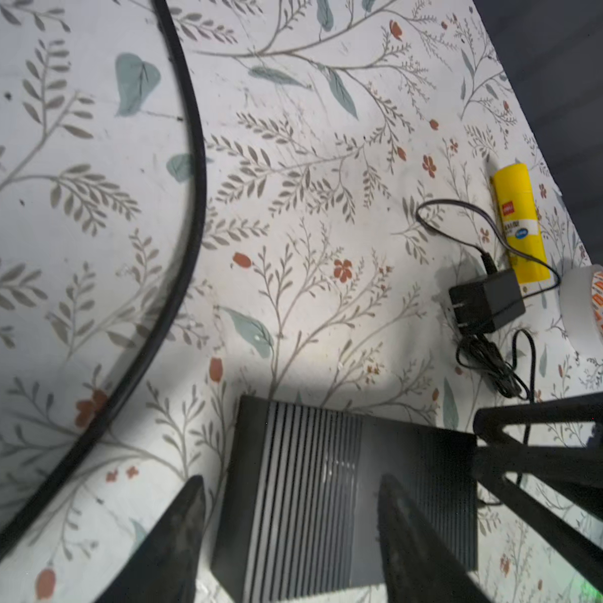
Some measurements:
If the image were rotated by two quarter turns, would the black adapter sit on the right or left?
=> left
Which half of the photo should I crop off to remove the black adapter, left or right?
=> right
